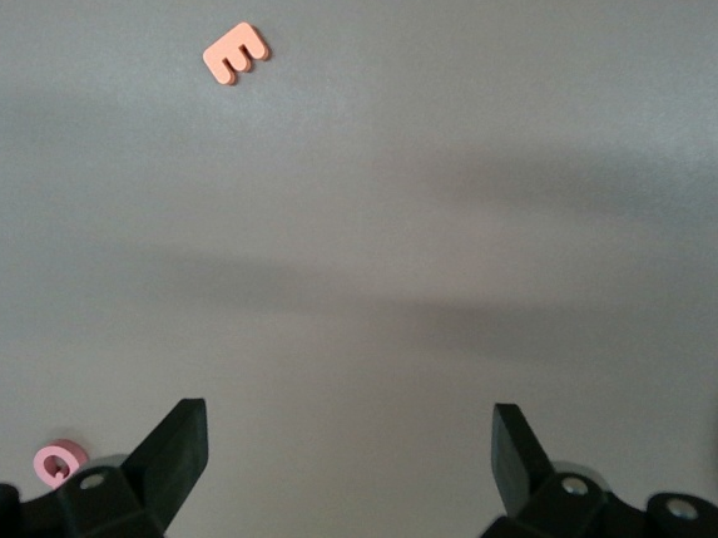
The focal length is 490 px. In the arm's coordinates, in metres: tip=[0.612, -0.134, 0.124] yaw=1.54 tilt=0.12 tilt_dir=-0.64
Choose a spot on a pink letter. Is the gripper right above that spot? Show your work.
Pink letter: at (60, 463)
Where the gripper would land: (379, 305)
Gap right in the picture ≈ -0.223 m
Gap up in the picture ≈ -0.116 m
Picture right, in the arm's axes = (cos(yaw), sin(yaw)) = (cos(1.54), sin(1.54)) = (0.031, 1.000)
Picture up, in the arm's axes = (-sin(yaw), cos(yaw)) = (-1.000, 0.031)
Move = gap right × picture right + gap up × picture up = -0.223 × (0.031, 1.000) + (-0.116) × (-1.000, 0.031) = (0.109, -0.227) m
New position = tip + move = (0.612, -0.134) + (0.109, -0.227) = (0.721, -0.361) m
Distance to move = √(0.109² + (-0.227)²) = 0.252 m
Lined up (within 0.02 m)? 0.252 ≥ 0.02, so no
